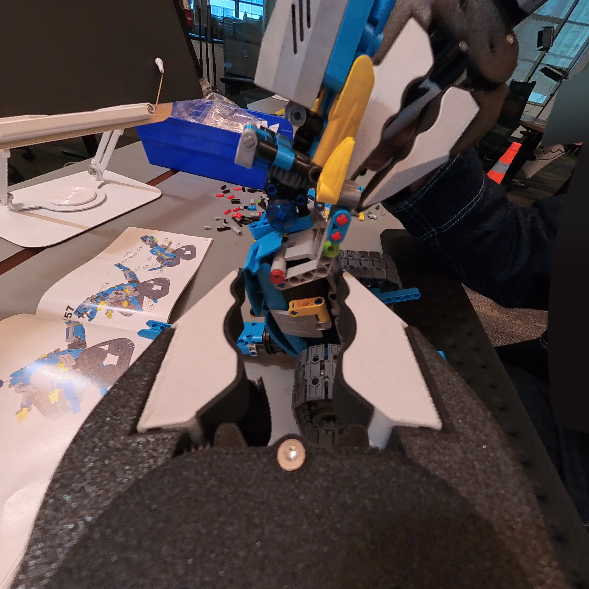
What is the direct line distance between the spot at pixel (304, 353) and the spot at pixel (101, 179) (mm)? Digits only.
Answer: 510
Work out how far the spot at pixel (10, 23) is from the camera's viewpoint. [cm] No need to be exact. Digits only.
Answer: 24
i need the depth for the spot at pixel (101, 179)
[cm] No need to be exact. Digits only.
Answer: 44
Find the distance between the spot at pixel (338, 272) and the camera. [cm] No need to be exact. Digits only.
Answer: 14
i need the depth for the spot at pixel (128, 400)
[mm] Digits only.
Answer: 66
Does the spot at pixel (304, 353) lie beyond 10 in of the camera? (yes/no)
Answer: No.
